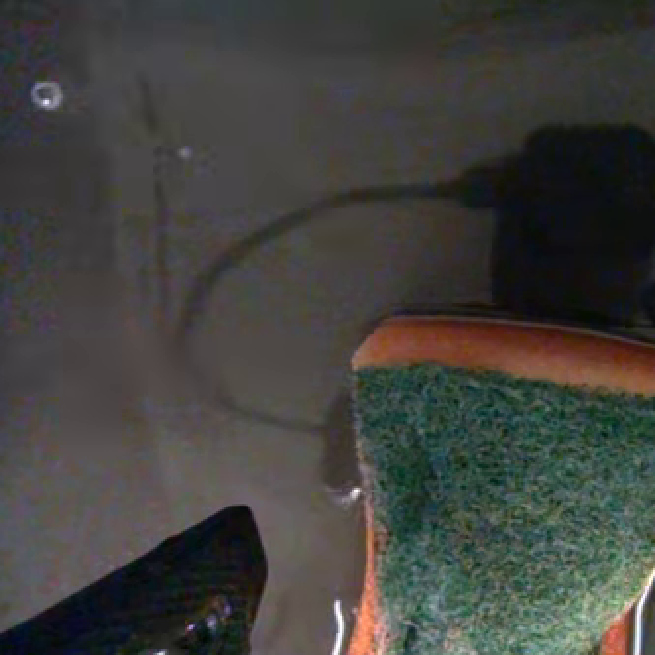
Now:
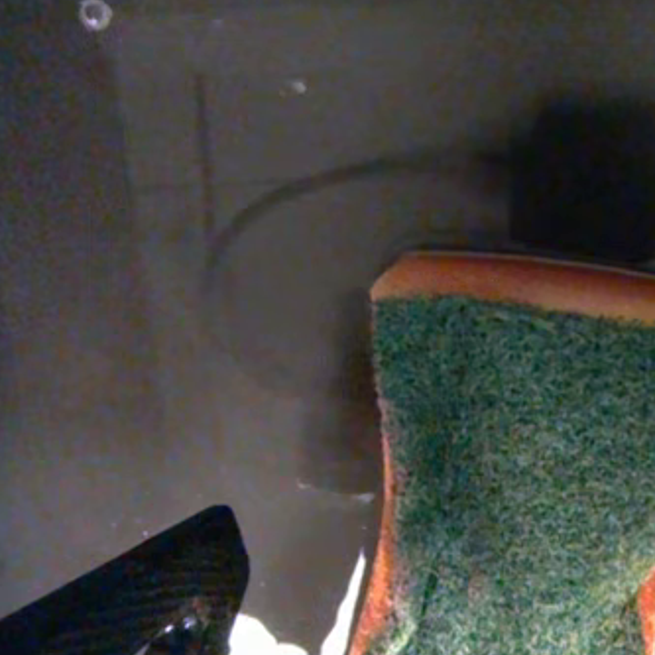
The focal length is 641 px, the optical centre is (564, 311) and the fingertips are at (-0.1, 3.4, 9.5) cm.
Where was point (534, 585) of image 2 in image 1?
[504, 639]
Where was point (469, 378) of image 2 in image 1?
[443, 441]
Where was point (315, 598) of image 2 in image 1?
[305, 643]
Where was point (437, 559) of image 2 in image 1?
[417, 612]
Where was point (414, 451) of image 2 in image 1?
[394, 511]
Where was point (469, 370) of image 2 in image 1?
[443, 434]
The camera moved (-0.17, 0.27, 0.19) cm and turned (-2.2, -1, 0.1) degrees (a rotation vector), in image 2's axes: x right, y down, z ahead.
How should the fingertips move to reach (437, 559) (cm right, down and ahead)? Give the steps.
Same point in image 1: (417, 612)
Lens distortion: small, but the parallax is too slight for a reliable depth
Depth ~ 9.5 cm
Right of the camera = (x - centre x) * depth / focal length = (437 - 564) * 9.5 / 641 = -1.9 cm
Down from the camera = (y - centre y) * depth / focal length = (559 - 311) * 9.5 / 641 = 3.7 cm
From the fingertips = (right, down, depth) - fingertips = (-1.9, 3.7, 9.5) - (-0.1, 3.4, 9.5) = (-1.8, 0.3, 0.0) cm
Between the fingers? yes
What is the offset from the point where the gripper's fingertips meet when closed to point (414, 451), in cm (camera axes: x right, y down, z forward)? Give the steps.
Same point in image 1: (394, 511)
Lens distortion: too large to triangulate
Depth ~ 9.4 cm
Right of the camera = (x - centre x) * depth / focal length = (414 - 564) * 9.4 / 641 = -2.2 cm
Down from the camera = (y - centre y) * depth / focal length = (451 - 311) * 9.4 / 641 = 2.1 cm
From the fingertips = (right, down, depth) - fingertips = (-2.2, 2.1, 9.4) - (-0.1, 3.4, 9.5) = (-2.1, -1.3, -0.1) cm
Between the fingers? maybe
